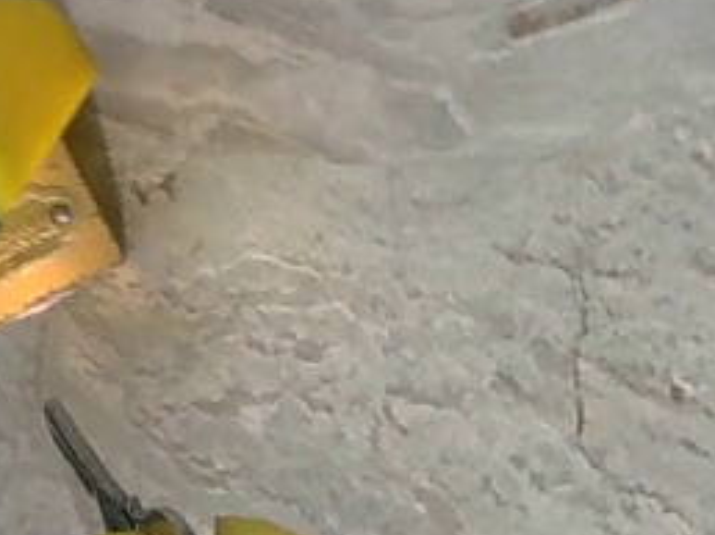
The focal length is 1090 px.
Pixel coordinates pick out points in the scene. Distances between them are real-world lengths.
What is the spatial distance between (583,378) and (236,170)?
0.196 ft

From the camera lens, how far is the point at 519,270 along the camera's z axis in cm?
12.7

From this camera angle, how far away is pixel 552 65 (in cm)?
12.1

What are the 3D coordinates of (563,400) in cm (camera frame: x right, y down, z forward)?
(2.2, 1.4, 12.5)

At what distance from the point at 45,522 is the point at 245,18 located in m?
0.107

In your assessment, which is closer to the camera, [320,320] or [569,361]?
[569,361]

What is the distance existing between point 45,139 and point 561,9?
0.073m

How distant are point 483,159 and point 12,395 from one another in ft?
0.395

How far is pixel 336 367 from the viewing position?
148mm

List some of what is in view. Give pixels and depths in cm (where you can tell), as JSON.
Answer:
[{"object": "key", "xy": [101, 475]}, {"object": "padlock", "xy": [40, 259], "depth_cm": 16.8}]

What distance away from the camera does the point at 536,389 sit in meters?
0.127

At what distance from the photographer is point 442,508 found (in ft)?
0.452

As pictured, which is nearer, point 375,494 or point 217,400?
point 375,494

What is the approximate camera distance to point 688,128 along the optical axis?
0.367ft

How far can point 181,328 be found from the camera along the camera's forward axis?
16.9 centimetres

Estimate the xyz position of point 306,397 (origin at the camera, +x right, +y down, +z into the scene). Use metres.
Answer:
(-0.007, 0.018, 0.152)

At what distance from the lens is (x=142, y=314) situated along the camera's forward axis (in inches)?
6.93

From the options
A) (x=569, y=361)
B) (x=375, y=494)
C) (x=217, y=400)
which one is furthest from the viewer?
(x=217, y=400)
